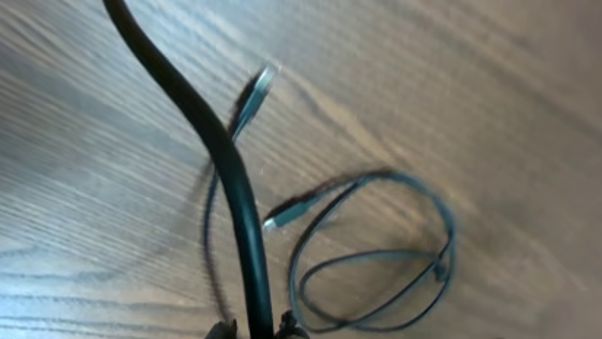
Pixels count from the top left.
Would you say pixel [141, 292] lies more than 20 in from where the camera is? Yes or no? No.
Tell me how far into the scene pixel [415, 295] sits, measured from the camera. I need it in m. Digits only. 0.411
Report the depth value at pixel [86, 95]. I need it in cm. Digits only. 24.5
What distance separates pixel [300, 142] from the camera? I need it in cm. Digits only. 31.3
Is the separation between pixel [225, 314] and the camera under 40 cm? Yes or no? Yes.
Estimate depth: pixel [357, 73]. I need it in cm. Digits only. 31.5
